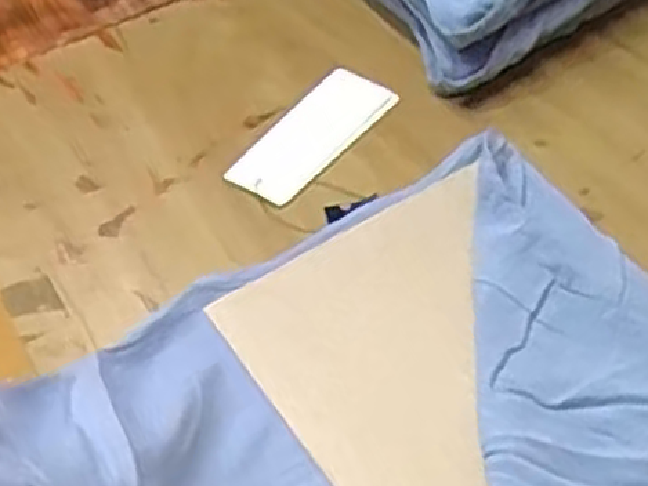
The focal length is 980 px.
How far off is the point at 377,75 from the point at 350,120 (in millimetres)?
43

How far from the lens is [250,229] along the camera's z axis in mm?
564

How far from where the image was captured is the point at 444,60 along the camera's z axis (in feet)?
1.985

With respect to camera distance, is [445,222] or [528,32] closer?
[445,222]

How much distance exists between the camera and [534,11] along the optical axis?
0.612 metres

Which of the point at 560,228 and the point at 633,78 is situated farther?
the point at 633,78

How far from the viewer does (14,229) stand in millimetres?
579

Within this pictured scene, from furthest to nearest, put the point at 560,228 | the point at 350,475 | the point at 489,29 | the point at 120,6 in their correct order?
the point at 120,6
the point at 489,29
the point at 560,228
the point at 350,475

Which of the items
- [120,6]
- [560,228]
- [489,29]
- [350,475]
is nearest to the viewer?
[350,475]

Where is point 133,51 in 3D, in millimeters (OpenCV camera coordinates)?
(-132, -133, 680)

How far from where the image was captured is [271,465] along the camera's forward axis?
449mm

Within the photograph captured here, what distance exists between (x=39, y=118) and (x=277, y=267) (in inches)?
8.04

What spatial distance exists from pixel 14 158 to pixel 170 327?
0.602 feet

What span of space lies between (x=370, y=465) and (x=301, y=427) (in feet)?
0.129

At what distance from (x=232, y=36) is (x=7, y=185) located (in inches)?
7.43

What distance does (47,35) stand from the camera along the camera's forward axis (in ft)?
2.394

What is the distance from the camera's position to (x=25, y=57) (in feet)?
2.352

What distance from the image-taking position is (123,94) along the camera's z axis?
0.651 m

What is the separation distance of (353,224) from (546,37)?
19.4cm

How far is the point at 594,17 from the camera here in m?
0.648

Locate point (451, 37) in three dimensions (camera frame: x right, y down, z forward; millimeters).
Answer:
(77, -123, 590)

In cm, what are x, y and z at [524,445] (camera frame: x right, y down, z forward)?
(9.0, 9.1, 43.7)

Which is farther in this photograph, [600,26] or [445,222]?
[600,26]
